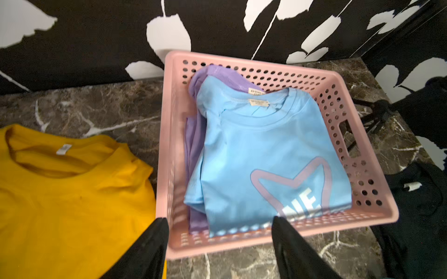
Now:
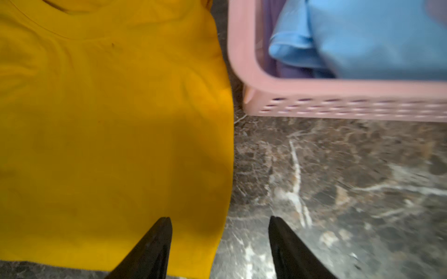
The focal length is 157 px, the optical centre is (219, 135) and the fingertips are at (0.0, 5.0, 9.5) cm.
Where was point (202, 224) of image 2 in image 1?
out of view
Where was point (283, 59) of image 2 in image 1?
[191, 206]
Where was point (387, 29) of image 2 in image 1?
[232, 194]
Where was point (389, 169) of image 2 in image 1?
[257, 252]
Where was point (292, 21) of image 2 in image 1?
[193, 189]
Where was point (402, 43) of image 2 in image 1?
[238, 203]
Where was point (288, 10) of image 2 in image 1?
[192, 182]
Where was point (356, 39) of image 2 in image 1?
[220, 201]
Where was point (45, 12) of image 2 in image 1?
[24, 176]
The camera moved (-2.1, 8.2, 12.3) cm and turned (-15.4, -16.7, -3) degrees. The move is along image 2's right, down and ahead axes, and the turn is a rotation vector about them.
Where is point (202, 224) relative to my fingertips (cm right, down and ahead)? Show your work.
In image 1: out of view, so can't triangulate
Depth ≈ 12.5 cm
Right of the camera ≈ -1.4 cm
Down from the camera ≈ 6.6 cm
Offset = (right, down, depth) − fingertips = (-1.4, 6.6, 12.5) − (0.0, 5.0, 9.5) = (-1.4, 1.6, 3.0) cm
If I closed now, would that point be between the fingertips? no
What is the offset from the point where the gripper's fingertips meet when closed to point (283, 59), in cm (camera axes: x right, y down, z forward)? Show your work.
In image 1: (191, 206)
Lens distortion: small, but non-square pixels can throw off triangulation
Depth ≈ 11.5 cm
Right of the camera ≈ 4.7 cm
Down from the camera ≈ -5.3 cm
Offset = (right, down, depth) − fingertips = (4.7, -5.3, 11.5) − (0.0, 5.0, 9.5) = (4.7, -10.3, 2.0) cm
If I closed now, would that point be between the fingertips? no
